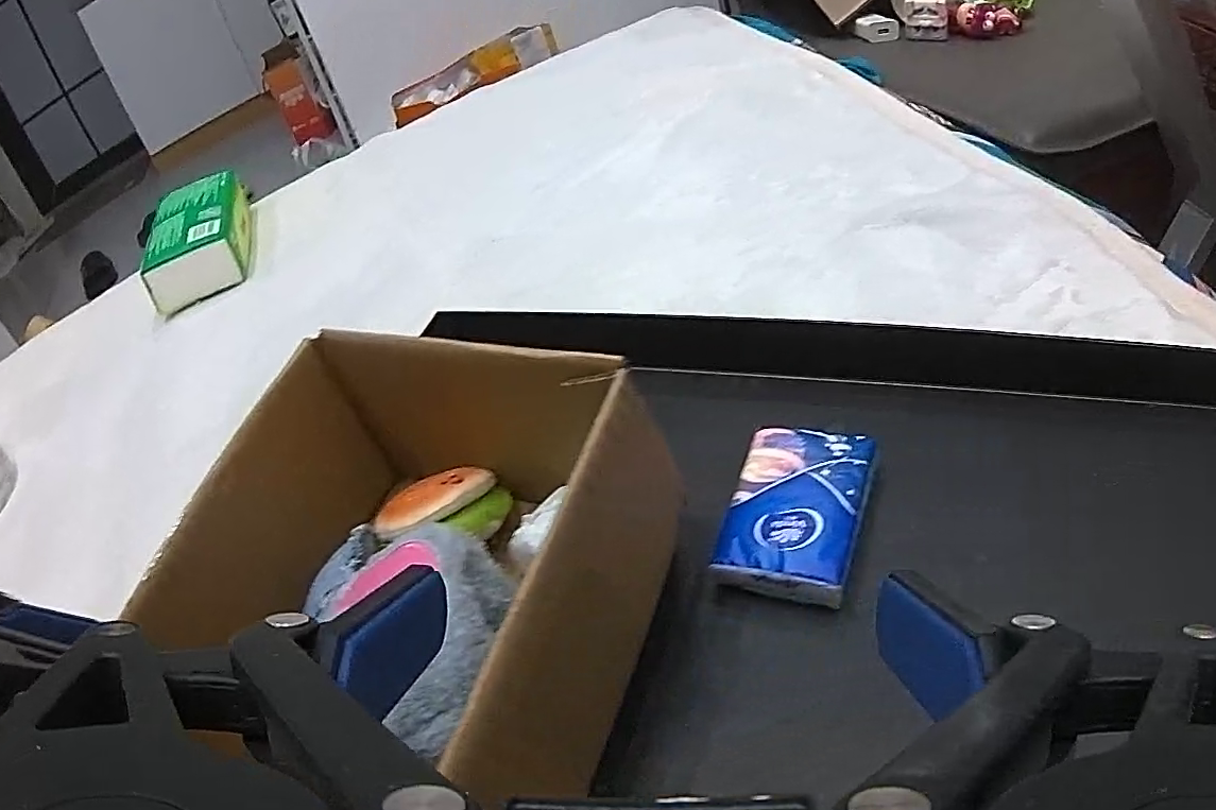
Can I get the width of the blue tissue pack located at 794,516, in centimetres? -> approx. 4.9 cm
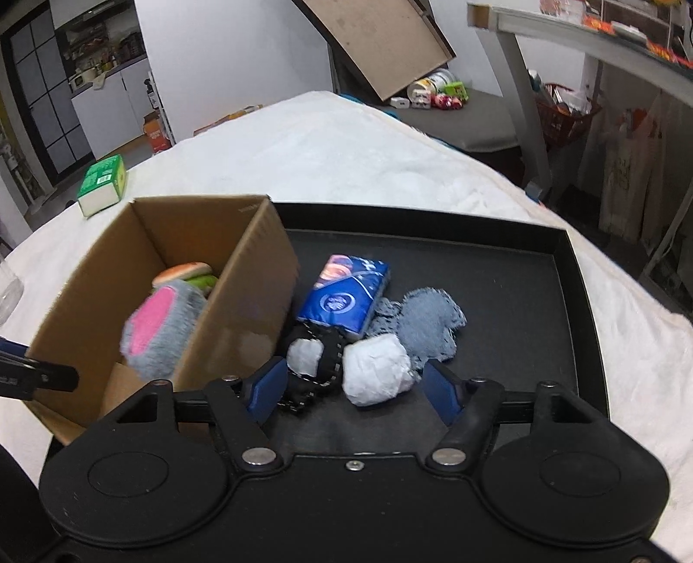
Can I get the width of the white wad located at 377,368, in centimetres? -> approx. 4.2 cm
